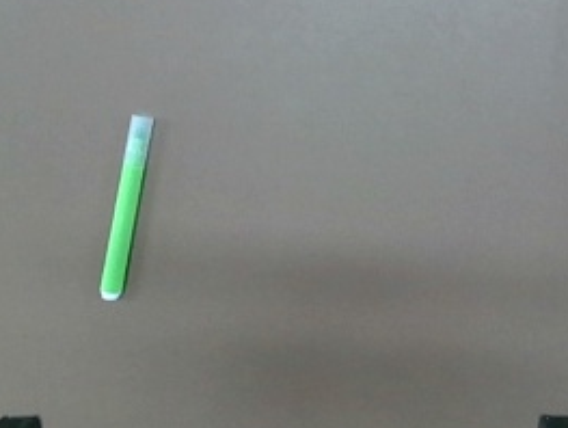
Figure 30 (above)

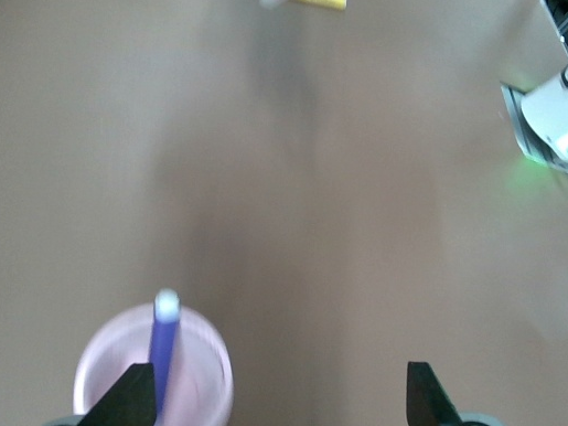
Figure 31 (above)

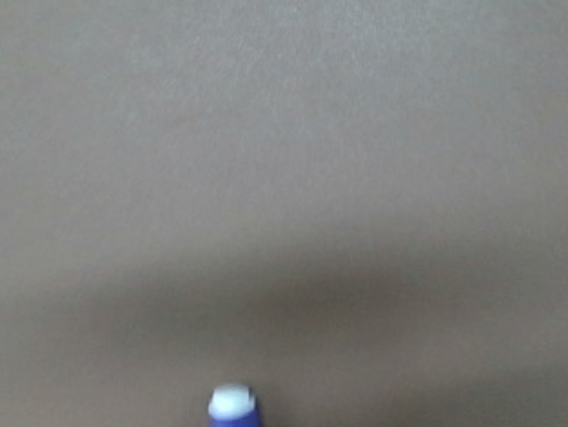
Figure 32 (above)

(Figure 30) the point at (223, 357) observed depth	60.5 centimeters
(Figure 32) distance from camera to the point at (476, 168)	20.9 centimeters
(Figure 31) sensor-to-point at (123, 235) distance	39.6 centimeters
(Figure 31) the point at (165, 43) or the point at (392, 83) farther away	the point at (392, 83)
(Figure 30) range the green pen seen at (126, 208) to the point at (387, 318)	19.5 centimeters
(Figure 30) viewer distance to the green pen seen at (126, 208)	58.5 centimeters
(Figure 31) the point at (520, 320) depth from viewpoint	49.5 centimeters
